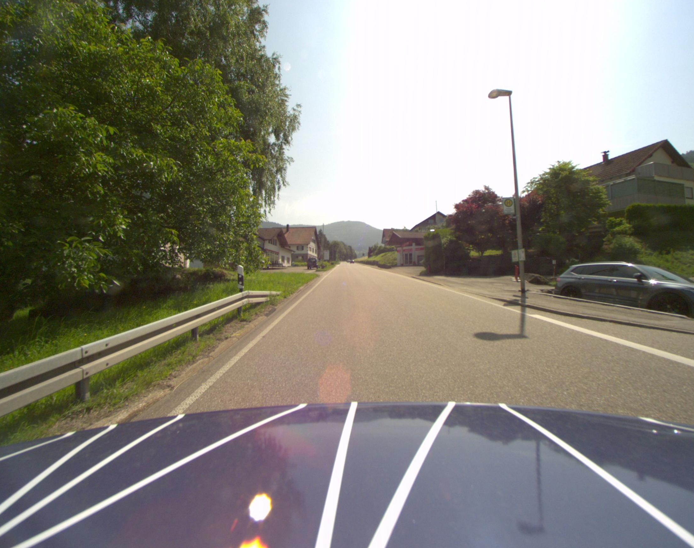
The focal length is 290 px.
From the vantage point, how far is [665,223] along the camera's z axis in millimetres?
22028

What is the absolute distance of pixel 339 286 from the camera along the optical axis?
16099mm

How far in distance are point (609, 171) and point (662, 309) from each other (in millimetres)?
32898

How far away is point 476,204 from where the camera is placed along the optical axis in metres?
25.2

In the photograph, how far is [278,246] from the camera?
57.5m

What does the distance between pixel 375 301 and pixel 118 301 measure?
11.0 m

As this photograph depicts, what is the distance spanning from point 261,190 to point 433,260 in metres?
15.0

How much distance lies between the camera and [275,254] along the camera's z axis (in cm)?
5575

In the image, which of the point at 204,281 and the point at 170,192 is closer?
the point at 170,192

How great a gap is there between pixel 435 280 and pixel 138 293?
51.3 ft

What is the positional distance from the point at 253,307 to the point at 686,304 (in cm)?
1053

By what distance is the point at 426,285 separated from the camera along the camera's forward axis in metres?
15.8

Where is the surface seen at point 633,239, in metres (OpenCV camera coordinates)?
(18.14, -2.16, 17.65)

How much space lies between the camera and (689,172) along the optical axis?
88.0 feet

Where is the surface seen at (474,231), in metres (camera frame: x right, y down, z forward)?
(11.16, -3.74, 24.73)

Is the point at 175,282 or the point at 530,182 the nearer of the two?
the point at 175,282

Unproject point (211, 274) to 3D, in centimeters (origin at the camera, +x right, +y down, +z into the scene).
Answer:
(-660, 0, 1432)

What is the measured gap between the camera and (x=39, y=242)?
489 centimetres

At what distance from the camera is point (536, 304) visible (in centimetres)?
891

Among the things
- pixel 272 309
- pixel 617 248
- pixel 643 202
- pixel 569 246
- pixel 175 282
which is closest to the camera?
pixel 272 309

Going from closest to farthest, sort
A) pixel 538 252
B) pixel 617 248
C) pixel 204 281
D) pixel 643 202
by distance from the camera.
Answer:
pixel 204 281 < pixel 617 248 < pixel 538 252 < pixel 643 202

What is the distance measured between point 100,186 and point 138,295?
804 cm

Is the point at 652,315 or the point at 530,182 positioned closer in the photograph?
the point at 652,315
